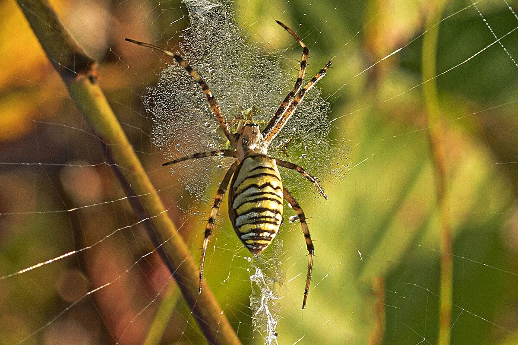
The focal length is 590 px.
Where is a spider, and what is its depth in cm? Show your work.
Position in the image: (254, 170)
Opposite edges: (277, 20), (302, 306)
Apparent span = sqrt((302 - 277)**2 + (306 - 20)**2) = 287 px
Actual span ~ 4.0 cm
Distance = focal length * actual span / apparent span = 590 * 4.0 / 287 = 8.2 cm
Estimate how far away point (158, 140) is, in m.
0.088
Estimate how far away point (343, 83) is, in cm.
9.0
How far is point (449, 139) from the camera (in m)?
0.091
